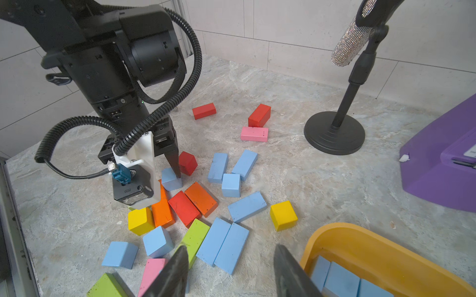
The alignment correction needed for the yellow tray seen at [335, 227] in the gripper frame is 4.8 inches right and 2.8 inches down.
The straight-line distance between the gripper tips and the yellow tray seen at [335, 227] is 6.4 inches.
